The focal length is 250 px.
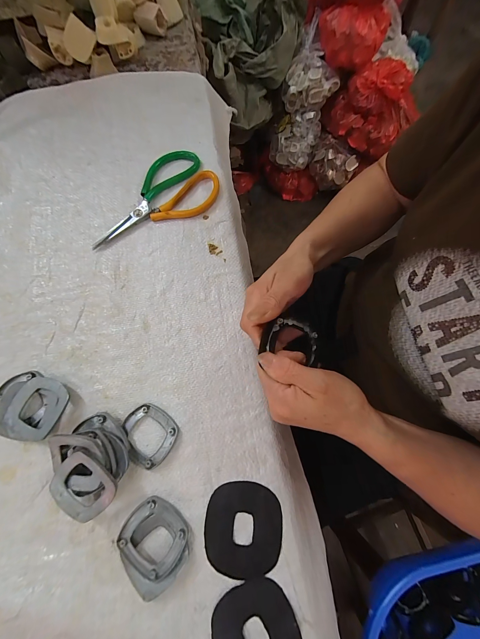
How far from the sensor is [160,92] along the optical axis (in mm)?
402

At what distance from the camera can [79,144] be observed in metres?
0.39

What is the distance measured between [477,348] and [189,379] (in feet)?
0.90

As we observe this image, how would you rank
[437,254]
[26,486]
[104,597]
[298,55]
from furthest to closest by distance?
[298,55]
[26,486]
[104,597]
[437,254]

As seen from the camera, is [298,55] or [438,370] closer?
[438,370]

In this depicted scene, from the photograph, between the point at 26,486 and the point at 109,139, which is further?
the point at 109,139

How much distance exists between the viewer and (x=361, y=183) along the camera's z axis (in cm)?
30.2

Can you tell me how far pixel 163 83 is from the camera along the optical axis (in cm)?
40.5

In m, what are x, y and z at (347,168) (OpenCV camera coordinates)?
(0.442, -0.621, 1.001)

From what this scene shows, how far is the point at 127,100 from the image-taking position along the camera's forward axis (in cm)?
39.0

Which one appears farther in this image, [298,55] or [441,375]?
[298,55]

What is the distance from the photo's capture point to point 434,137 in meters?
0.23

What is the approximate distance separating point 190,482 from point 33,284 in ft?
1.05

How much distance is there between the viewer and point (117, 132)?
39.3 cm

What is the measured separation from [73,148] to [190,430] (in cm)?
45.2

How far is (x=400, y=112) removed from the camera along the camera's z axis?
2.974ft

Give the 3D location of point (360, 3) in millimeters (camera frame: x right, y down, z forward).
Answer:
(380, -993, 752)

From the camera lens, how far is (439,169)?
8.42 inches

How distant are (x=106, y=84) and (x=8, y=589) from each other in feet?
2.13

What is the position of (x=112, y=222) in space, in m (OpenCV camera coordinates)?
(-0.178, -0.137, 0.358)

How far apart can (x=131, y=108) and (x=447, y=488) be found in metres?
0.61

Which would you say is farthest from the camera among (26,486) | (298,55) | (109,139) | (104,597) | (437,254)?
(298,55)

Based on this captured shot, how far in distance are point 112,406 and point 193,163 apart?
0.35m
